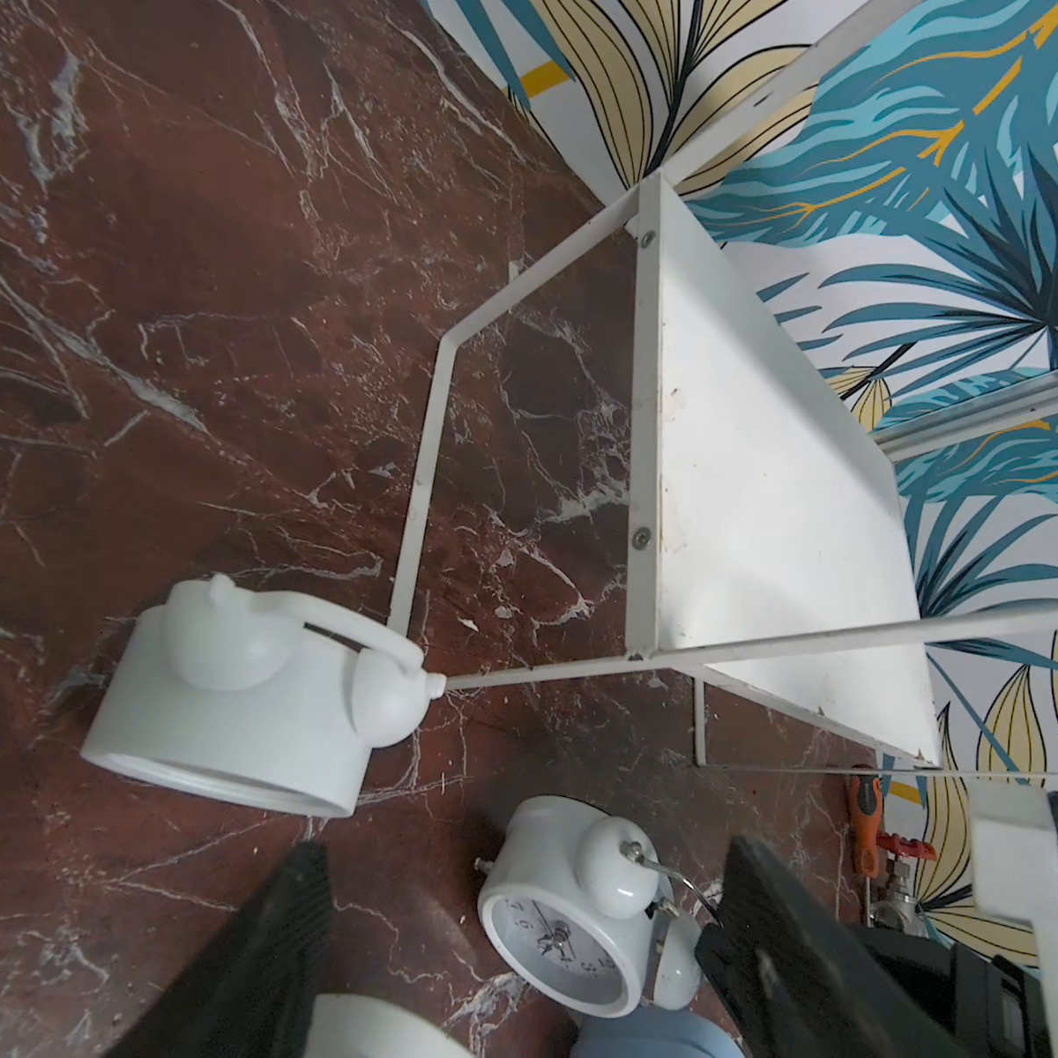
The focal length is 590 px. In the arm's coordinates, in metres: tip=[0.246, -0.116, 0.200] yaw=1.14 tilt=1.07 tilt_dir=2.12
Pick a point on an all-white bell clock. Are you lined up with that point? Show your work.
All-white bell clock: pixel (231, 723)
Where the gripper would land if it went straight down: (159, 802)
Error right in the image ≈ -0.010 m, after correcting for the viewing angle (in raw pixels, the point is right of the landing spot)
Error up in the image ≈ 0.023 m
Image right, in the arm's axes = (cos(yaw), sin(yaw)) = (cos(1.14), sin(1.14)) = (0.418, 0.909)
Image up, in the arm's axes = (-sin(yaw), cos(yaw)) = (-0.909, 0.418)
Move = error right · image right + error up · image up = -0.010 · (0.418, 0.909) + 0.023 · (-0.909, 0.418) = (-0.025, 0.001) m
Target = tip + move = (0.246, -0.116) + (-0.025, 0.001) = (0.221, -0.115) m
Length of the move = √((-0.025)² + 0.001²) = 0.025 m
Lined up (within 0.02 m)? 0.025 ≥ 0.02, so no
